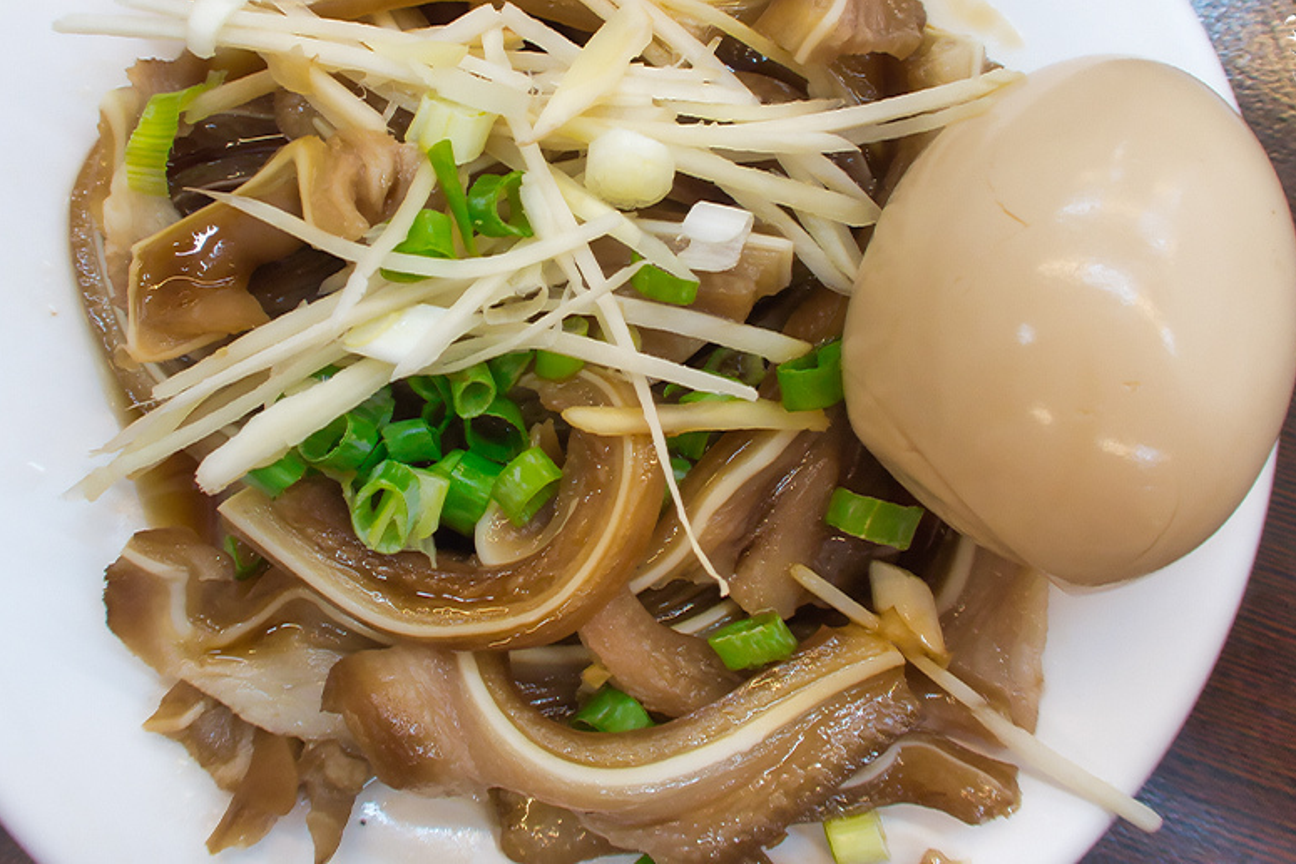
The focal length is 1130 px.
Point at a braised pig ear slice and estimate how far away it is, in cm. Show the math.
Position in the image: (469, 585)
Opposite edges: (265, 555), (656, 515)
Apparent size = sqrt((656 - 265)^2 + (555 - 515)^2) = 393 px
Physical size ≈ 4.4 cm
Depth = focal length * physical size / apparent size = 1130 * 4.4 / 393 = 12.7 cm
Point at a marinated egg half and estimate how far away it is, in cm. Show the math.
Position in the image: (1079, 320)
Opposite edges: (1029, 560), (1139, 64)
Apparent size = sqrt((1139 - 1029)^2 + (560 - 64)^2) = 508 px
Physical size ≈ 5.0 cm
Depth = focal length * physical size / apparent size = 1130 * 5.0 / 508 = 11.1 cm
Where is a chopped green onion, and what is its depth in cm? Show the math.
Position in the image: (159, 137)
Opposite edges: (132, 189), (213, 72)
Apparent size = sqrt((213 - 132)^2 + (189 - 72)^2) = 142 px
Physical size ≈ 1.6 cm
Depth = focal length * physical size / apparent size = 1130 * 1.6 / 142 = 12.7 cm
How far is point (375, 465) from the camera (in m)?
0.13
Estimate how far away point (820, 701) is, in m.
0.12
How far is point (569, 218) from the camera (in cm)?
12.2
